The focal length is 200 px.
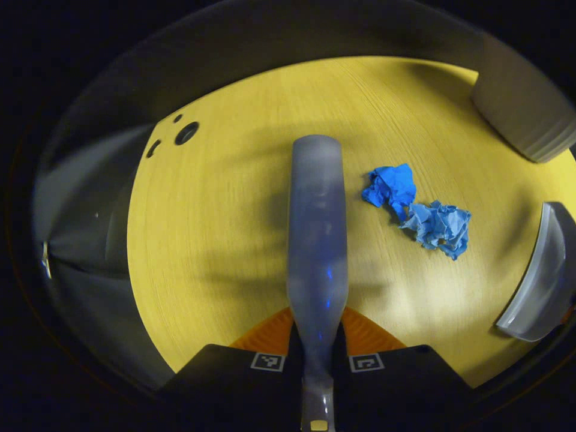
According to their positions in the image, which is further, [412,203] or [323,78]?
[323,78]

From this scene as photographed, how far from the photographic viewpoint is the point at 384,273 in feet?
0.46

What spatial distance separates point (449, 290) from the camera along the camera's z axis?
11.7 cm

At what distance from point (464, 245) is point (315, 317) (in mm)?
135

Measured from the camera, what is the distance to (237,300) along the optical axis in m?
0.16

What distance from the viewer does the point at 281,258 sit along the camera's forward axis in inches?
6.33

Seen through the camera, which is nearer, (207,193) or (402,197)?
(402,197)

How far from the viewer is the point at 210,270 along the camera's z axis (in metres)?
0.18

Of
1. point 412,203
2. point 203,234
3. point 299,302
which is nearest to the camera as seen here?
point 299,302

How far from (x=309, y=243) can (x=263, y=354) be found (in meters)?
0.07

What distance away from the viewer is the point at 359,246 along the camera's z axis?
0.15 m

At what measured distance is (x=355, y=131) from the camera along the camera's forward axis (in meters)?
0.18

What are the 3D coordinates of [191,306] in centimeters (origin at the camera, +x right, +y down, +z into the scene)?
(-11.5, 11.3, 17.5)

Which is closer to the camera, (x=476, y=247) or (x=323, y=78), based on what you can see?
(x=476, y=247)

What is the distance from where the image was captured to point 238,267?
169 millimetres

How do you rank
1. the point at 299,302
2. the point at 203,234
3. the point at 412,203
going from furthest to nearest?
the point at 203,234 > the point at 412,203 > the point at 299,302

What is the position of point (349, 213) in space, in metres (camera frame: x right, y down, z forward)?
(0.053, -0.003, 0.158)

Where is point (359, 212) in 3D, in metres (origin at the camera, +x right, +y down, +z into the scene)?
(0.061, -0.003, 0.156)

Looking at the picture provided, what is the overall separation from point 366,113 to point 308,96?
0.276 ft

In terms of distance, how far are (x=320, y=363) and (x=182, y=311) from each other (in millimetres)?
180

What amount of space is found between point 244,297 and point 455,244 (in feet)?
0.62

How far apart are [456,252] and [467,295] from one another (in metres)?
0.07

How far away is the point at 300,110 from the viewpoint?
0.661ft
